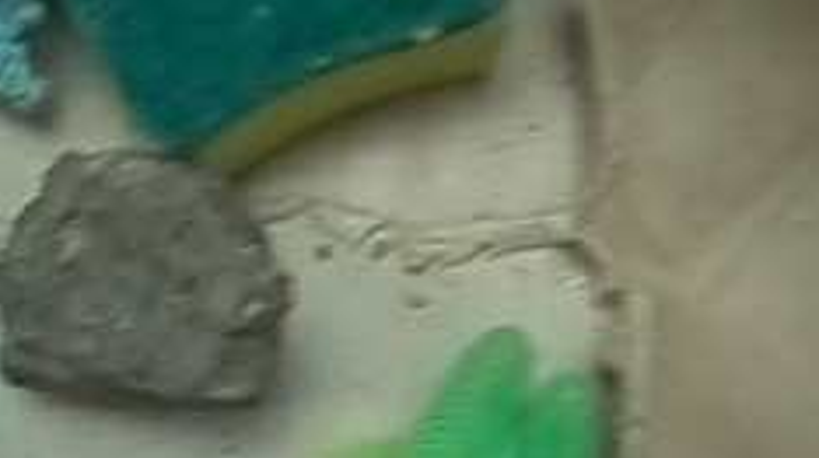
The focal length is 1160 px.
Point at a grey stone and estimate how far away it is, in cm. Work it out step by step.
Location: (134, 284)
Opposite edges: (124, 394), (145, 157)
Span in pixels = √((145 - 124)² + (394 - 157)²) = 238 px
Real span ≈ 3.0 cm
Distance from the camera = focal length · real span / span in pixels = 1160 · 3.0 / 238 = 14.6 cm
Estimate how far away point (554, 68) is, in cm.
17.7
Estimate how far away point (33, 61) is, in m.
0.165
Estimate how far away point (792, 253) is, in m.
0.170
